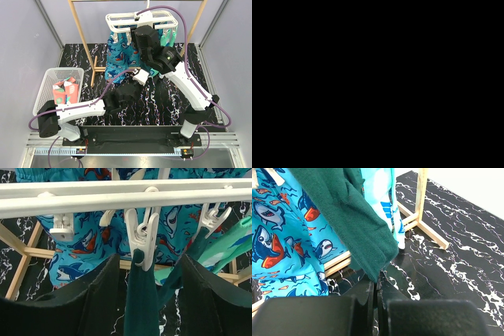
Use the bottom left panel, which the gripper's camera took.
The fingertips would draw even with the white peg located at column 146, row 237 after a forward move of 4 cm.
